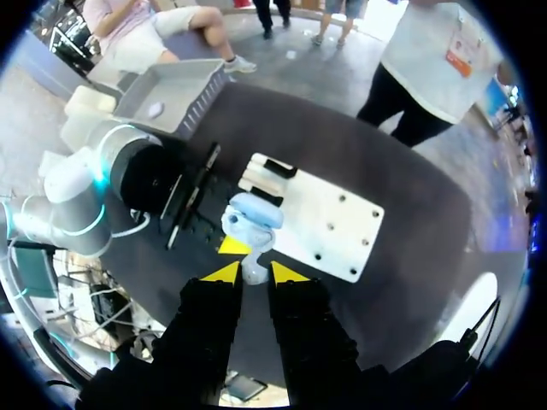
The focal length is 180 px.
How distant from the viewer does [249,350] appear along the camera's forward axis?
297mm

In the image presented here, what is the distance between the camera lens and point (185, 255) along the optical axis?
1.154ft

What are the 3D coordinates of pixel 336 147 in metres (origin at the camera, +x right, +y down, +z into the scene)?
(0.154, -0.110, 0.349)

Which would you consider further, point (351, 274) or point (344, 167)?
point (344, 167)

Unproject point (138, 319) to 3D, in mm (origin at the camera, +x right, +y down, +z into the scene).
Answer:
(-1086, 1057, 1034)

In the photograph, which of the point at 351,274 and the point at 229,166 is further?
the point at 229,166

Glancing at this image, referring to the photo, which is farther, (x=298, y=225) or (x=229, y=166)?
(x=229, y=166)

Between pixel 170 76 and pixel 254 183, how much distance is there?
1.624 ft

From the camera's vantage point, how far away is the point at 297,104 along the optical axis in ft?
1.246

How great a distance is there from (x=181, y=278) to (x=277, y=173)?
30.5 centimetres

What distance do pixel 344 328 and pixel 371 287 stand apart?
0.339 feet

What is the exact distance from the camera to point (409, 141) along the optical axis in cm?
59.1

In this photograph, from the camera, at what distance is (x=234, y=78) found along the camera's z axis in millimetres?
1319

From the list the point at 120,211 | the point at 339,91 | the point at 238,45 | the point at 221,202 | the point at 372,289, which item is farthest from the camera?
the point at 238,45

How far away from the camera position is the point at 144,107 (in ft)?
1.519

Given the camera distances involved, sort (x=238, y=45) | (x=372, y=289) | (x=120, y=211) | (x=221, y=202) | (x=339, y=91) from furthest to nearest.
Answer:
(x=238, y=45)
(x=339, y=91)
(x=120, y=211)
(x=372, y=289)
(x=221, y=202)

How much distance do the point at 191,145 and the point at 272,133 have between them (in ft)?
0.637

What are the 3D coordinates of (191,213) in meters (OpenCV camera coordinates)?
(-0.076, 0.015, 0.184)

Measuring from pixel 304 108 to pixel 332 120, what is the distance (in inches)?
2.83

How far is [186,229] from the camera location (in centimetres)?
18.5

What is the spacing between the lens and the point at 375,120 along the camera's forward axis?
2.270 ft

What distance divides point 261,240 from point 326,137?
0.299m

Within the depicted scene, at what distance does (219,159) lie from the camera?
1.244 ft
